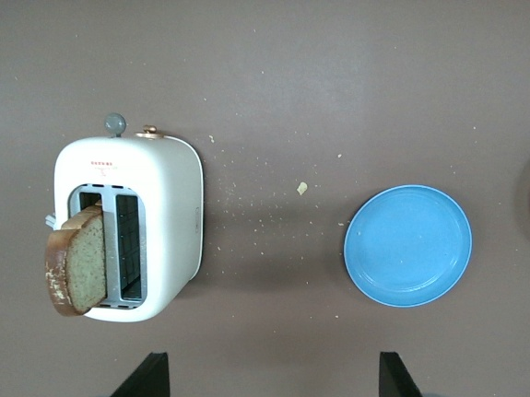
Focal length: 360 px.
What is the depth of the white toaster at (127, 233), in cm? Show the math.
Actual size ≈ 22.0 cm
Opposite edges: (126, 322), (129, 137)
Apparent size = sqrt((129 - 126)^2 + (322 - 137)^2) = 185 px
Depth = focal length * actual size / apparent size = 360 * 22.0 / 185 = 42.8 cm
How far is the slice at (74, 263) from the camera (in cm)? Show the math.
Actual size ≈ 10.4 cm
Opposite edges: (73, 216), (77, 314)
Apparent size = sqrt((77 - 73)^2 + (314 - 216)^2) = 98 px
Depth = focal length * actual size / apparent size = 360 * 10.4 / 98 = 38.2 cm
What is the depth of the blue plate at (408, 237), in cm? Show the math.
Actual size ≈ 19.9 cm
Opposite edges: (349, 275), (466, 217)
Apparent size = sqrt((466 - 349)^2 + (275 - 217)^2) = 131 px
Depth = focal length * actual size / apparent size = 360 * 19.9 / 131 = 54.7 cm
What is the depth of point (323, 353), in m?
0.62
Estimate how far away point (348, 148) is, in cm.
54.0
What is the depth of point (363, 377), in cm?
63.1
